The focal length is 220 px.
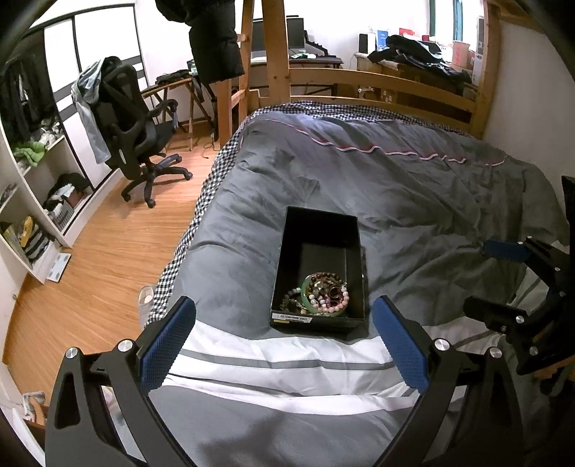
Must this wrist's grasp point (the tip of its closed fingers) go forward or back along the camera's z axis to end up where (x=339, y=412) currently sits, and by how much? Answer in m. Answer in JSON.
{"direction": "forward", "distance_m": 0.037}

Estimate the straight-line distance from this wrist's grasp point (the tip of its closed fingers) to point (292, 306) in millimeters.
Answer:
189

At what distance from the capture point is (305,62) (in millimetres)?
1269

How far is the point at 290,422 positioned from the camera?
0.147 m

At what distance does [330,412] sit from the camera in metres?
0.168

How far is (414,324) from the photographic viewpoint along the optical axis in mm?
78

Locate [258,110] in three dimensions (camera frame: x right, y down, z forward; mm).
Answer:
(-125, -587, 888)

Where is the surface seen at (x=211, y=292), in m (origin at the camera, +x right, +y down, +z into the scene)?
(-0.099, 0.071, 0.279)

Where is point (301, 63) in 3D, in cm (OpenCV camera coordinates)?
(12.1, -132.6, 127.7)

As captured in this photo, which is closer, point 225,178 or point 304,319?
point 304,319

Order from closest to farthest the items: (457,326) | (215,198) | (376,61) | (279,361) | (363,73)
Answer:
(279,361), (457,326), (215,198), (363,73), (376,61)

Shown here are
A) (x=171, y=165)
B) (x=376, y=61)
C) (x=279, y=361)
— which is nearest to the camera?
(x=279, y=361)

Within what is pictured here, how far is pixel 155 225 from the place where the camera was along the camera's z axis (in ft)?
3.975

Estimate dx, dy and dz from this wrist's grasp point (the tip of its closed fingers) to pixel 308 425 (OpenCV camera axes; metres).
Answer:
(0.021, 0.133, 0.016)

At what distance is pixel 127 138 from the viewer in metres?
0.950

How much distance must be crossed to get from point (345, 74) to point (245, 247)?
0.889 m

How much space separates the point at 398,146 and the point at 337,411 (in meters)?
0.664

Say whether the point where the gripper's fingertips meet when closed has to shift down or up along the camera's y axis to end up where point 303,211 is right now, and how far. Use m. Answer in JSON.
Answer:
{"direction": "up", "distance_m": 0.078}

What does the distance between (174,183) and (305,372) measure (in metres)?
1.629

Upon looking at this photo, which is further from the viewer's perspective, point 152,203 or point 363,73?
point 152,203

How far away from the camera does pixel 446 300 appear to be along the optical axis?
0.281m

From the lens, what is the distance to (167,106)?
1146mm

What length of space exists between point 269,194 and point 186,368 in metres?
0.303

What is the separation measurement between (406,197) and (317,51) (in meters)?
1.845

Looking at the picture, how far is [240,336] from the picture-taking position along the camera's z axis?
9.95 inches

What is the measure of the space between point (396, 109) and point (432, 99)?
214mm
